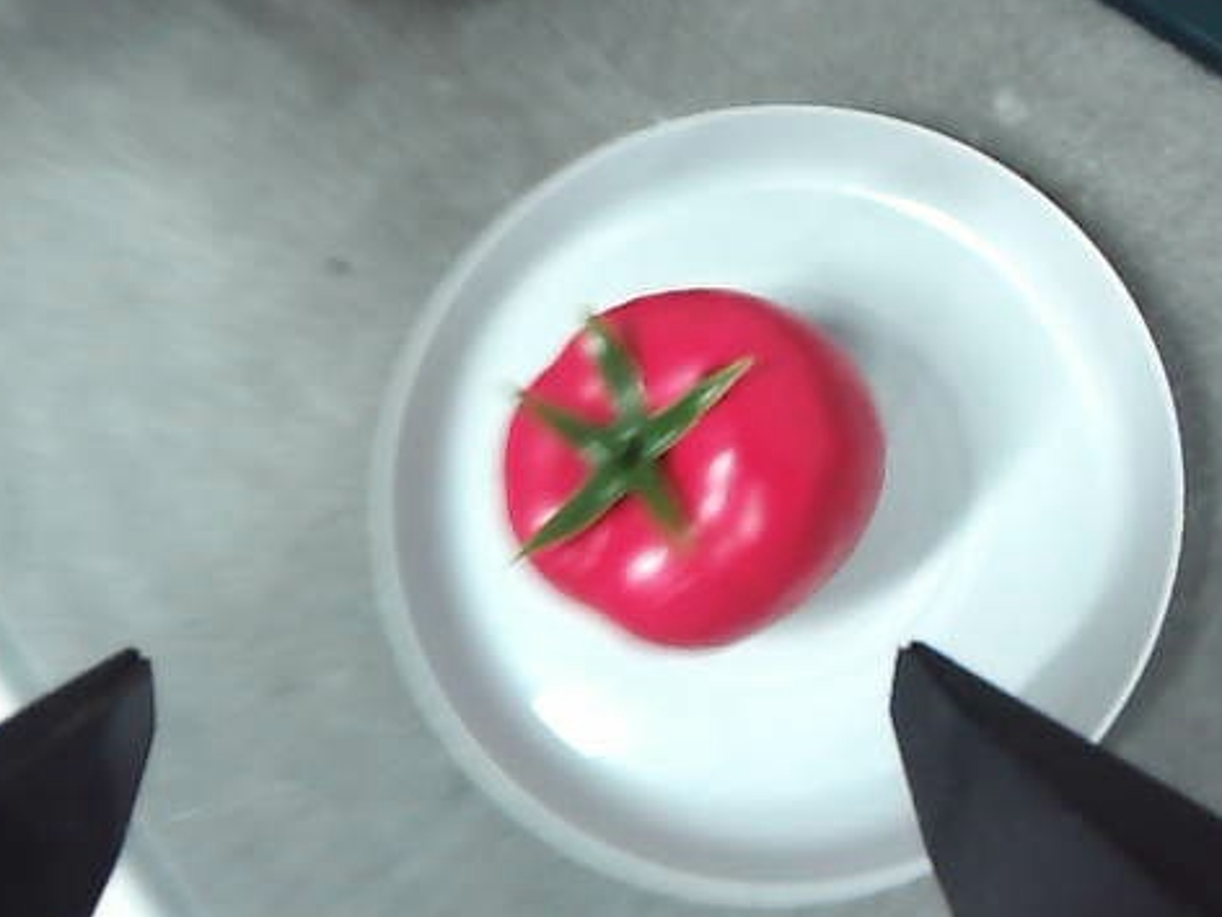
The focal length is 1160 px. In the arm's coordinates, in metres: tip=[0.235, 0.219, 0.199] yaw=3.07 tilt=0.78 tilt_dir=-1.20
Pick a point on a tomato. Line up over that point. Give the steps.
Tomato: pixel (692, 467)
Where the gripper would land: (796, 744)
Gap right in the image: about -0.007 m
Gap up in the image: about 0.051 m
Image right, in the arm's axes = (cos(yaw), sin(yaw)) = (cos(3.07), sin(3.07)) = (-0.997, 0.072)
Image up, in the arm's axes = (-sin(yaw), cos(yaw)) = (-0.072, -0.997)
Move = gap right * image right + gap up * image up = -0.007 * (-0.997, 0.072) + 0.051 * (-0.072, -0.997) = (0.003, -0.051) m
Target = tip + move = (0.235, 0.219) + (0.003, -0.051) = (0.238, 0.168) m
Length of the move = sqrt(0.003^2 + (-0.051)^2) = 0.051 m
Lined up to begin with (within 0.02 m)? 0.051 >= 0.02, so no
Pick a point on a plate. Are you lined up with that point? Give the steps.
Plate: pixel (451, 566)
Where the gripper would land: (796, 744)
Gap right in the image: about -0.084 m
Gap up in the image: about 0.044 m
Image right, in the arm's axes = (cos(yaw), sin(yaw)) = (cos(3.07), sin(3.07)) = (-0.997, 0.072)
Image up, in the arm's axes = (-sin(yaw), cos(yaw)) = (-0.072, -0.997)
Move = gap right * image right + gap up * image up = -0.084 * (-0.997, 0.072) + 0.044 * (-0.072, -0.997) = (0.081, -0.050) m
Target = tip + move = (0.235, 0.219) + (0.081, -0.050) = (0.316, 0.169) m
Length of the move = sqrt(0.081^2 + (-0.050)^2) = 0.095 m
Lined up (within 0.02 m)? 0.095 >= 0.02, so no
